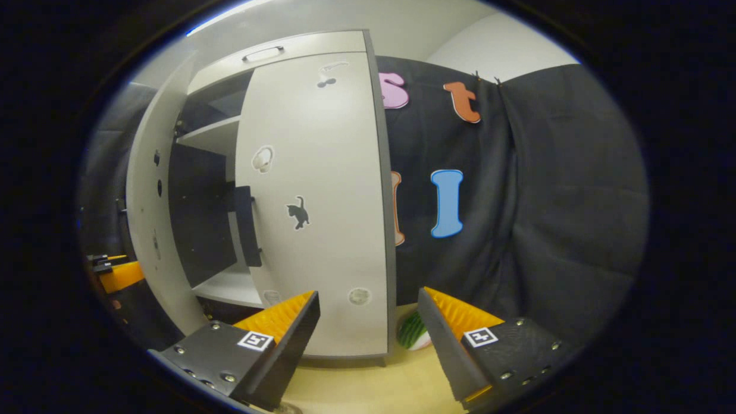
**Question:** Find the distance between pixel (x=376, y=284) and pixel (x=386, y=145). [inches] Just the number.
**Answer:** 10.6

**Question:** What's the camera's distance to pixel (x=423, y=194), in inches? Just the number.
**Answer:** 25.8

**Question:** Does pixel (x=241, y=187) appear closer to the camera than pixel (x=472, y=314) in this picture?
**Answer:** No

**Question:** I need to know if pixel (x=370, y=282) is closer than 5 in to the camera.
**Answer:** No

